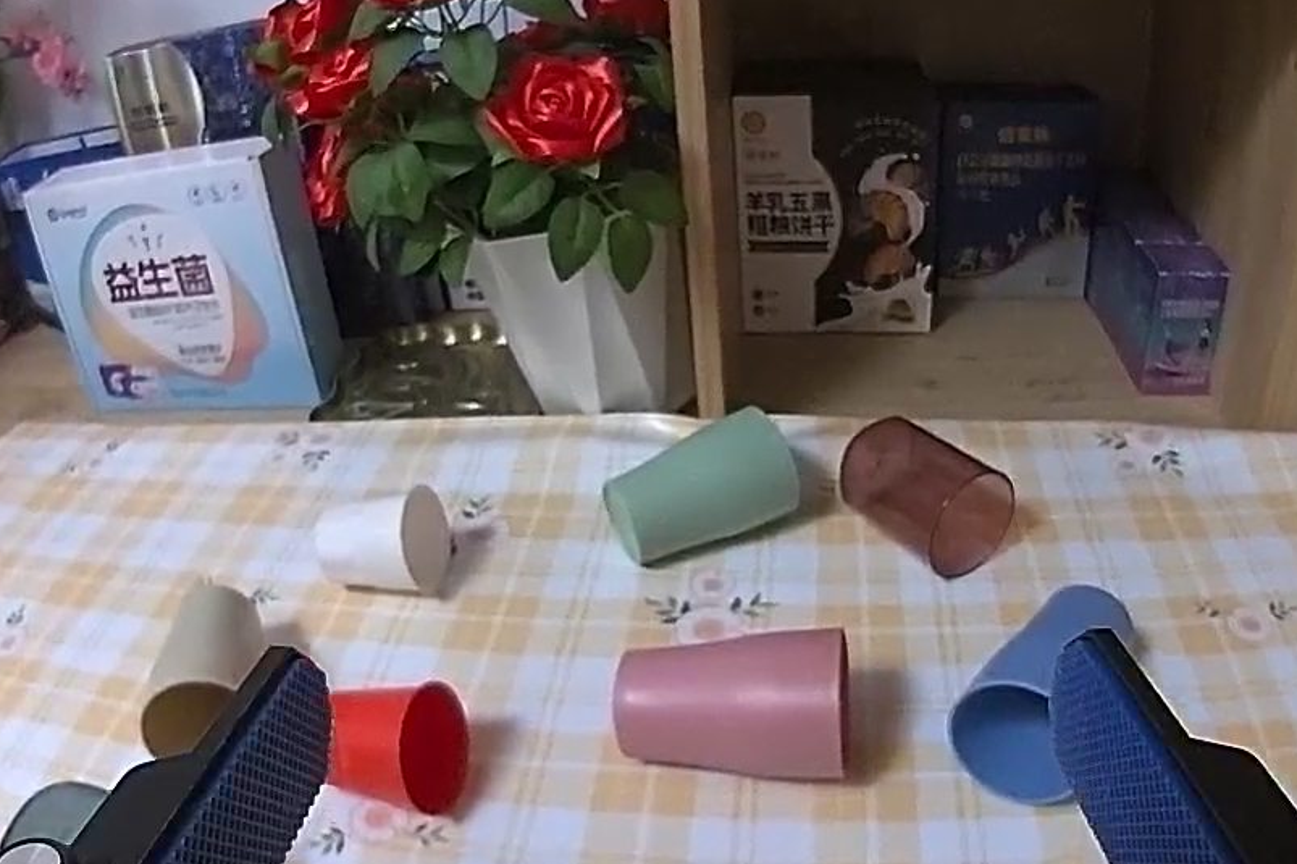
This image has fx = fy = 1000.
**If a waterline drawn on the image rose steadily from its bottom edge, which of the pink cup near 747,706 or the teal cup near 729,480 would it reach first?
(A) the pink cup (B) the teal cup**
(A)

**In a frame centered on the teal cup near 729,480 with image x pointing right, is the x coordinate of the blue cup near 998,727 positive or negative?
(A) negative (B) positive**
(B)

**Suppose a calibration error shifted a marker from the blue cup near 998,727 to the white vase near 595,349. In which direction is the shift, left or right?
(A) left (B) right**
(A)

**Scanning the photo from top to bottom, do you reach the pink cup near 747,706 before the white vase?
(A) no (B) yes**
(A)

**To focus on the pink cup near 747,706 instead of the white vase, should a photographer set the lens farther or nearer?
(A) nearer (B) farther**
(A)

